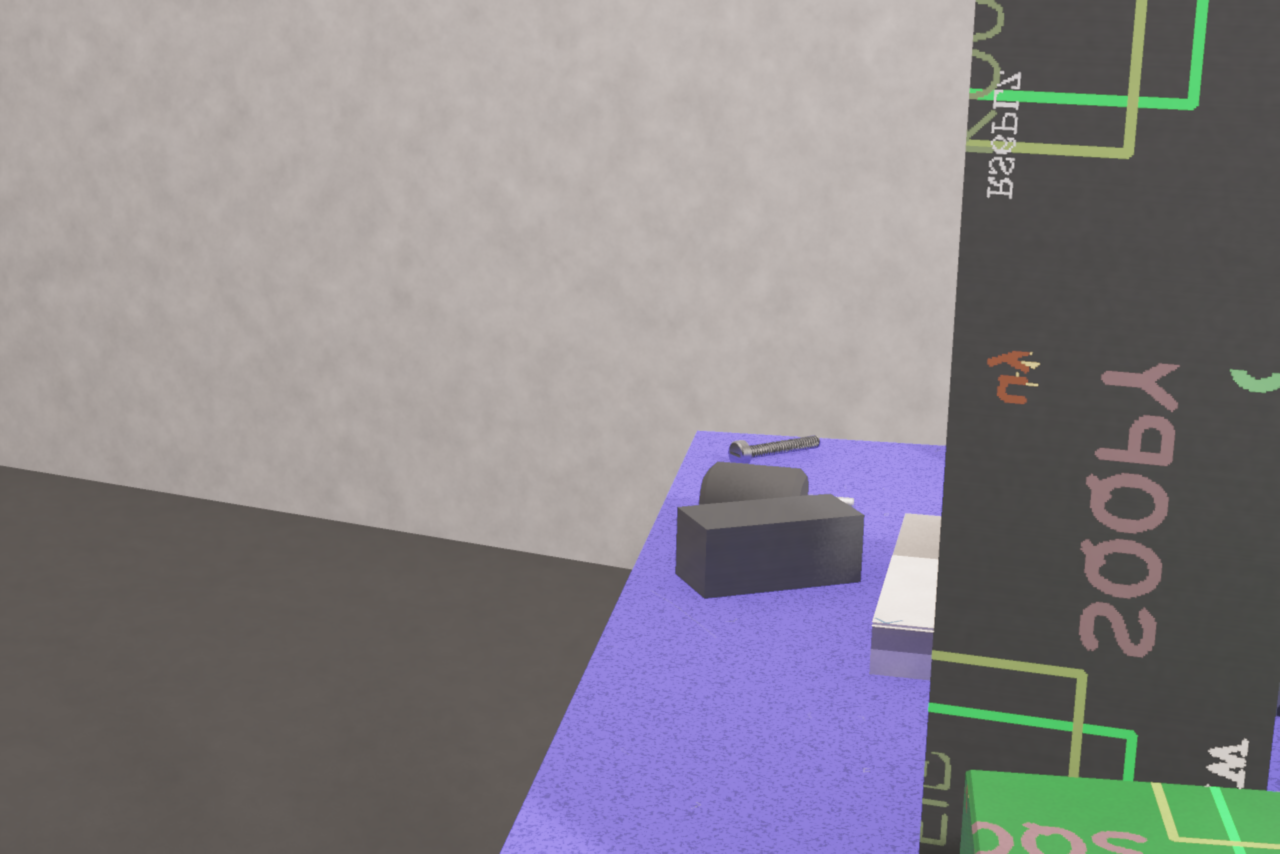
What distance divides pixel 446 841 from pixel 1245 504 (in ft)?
7.117

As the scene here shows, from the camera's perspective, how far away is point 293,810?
250.5cm

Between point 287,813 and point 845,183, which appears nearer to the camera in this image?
point 287,813

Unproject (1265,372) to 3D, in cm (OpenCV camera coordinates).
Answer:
(11.2, -1.0, 34.6)

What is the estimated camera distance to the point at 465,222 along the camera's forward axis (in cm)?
344.2

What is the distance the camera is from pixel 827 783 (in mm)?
525

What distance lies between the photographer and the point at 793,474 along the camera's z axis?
72.3 cm

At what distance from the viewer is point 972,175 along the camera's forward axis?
35.3 cm

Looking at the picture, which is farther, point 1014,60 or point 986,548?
point 986,548

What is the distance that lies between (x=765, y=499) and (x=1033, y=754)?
322 millimetres

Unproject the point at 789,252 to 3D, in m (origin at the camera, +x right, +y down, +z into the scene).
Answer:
(0.248, -0.290, 3.211)

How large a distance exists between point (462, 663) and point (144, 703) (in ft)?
1.591

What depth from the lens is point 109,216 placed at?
12.314ft

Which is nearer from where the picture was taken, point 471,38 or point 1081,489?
point 1081,489

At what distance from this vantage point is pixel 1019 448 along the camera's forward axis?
36.3 centimetres

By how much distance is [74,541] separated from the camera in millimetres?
3541

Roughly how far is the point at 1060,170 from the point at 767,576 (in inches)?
13.35
